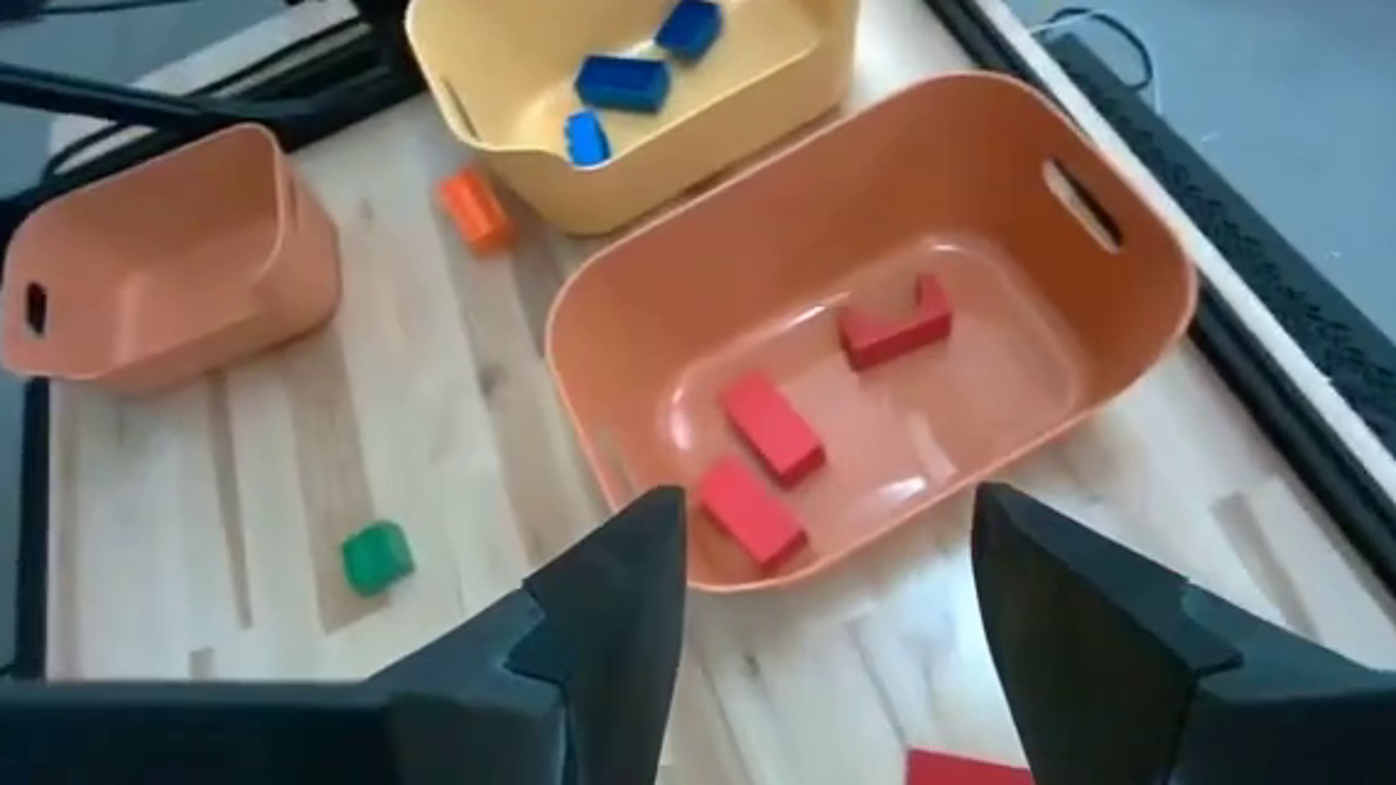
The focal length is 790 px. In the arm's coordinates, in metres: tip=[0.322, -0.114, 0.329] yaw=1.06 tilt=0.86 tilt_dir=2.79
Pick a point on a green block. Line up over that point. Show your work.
Green block: pixel (379, 562)
Where the gripper would land: (885, 729)
Gap right in the image: about -0.288 m
Gap up in the image: about 0.092 m
Image right, in the arm's axes = (cos(yaw), sin(yaw)) = (cos(1.06), sin(1.06)) = (0.489, 0.872)
Image up, in the arm's axes = (-sin(yaw), cos(yaw)) = (-0.872, 0.489)
Move = gap right * image right + gap up * image up = -0.288 * (0.489, 0.872) + 0.092 * (-0.872, 0.489) = (-0.221, -0.206) m
Goal = tip + move = (0.322, -0.114) + (-0.221, -0.206) = (0.101, -0.320) m
Distance to move = sqrt((-0.221)^2 + (-0.206)^2) = 0.302 m
Lined up before the move (within 0.02 m)? 0.302 >= 0.02, so no
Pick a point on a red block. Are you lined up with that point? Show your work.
Red block: pixel (776, 432)
Where the gripper would land: (885, 729)
Gap right in the image: about -0.046 m
Gap up in the image: about 0.148 m
Image right, in the arm's axes = (cos(yaw), sin(yaw)) = (cos(1.06), sin(1.06)) = (0.489, 0.872)
Image up, in the arm's axes = (-sin(yaw), cos(yaw)) = (-0.872, 0.489)
Move = gap right * image right + gap up * image up = -0.046 * (0.489, 0.872) + 0.148 * (-0.872, 0.489) = (-0.152, 0.032) m
Goal = tip + move = (0.322, -0.114) + (-0.152, 0.032) = (0.170, -0.082) m
Distance to move = sqrt((-0.152)^2 + 0.032^2) = 0.155 m
Lined up (within 0.02 m)? 0.155 >= 0.02, so no
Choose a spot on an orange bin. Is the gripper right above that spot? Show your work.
Orange bin: pixel (958, 187)
Where the gripper would land: (885, 729)
Gap right in the image: about 0.067 m
Gap up in the image: about 0.286 m
Image right, in the arm's axes = (cos(yaw), sin(yaw)) = (cos(1.06), sin(1.06)) = (0.489, 0.872)
Image up, in the arm's axes = (-sin(yaw), cos(yaw)) = (-0.872, 0.489)
Move = gap right * image right + gap up * image up = 0.067 * (0.489, 0.872) + 0.286 * (-0.872, 0.489) = (-0.217, 0.198) m
Goal = tip + move = (0.322, -0.114) + (-0.217, 0.198) = (0.105, 0.084) m
Distance to move = sqrt((-0.217)^2 + 0.198^2) = 0.294 m
Lined up (within 0.02 m)? 0.294 >= 0.02, so no
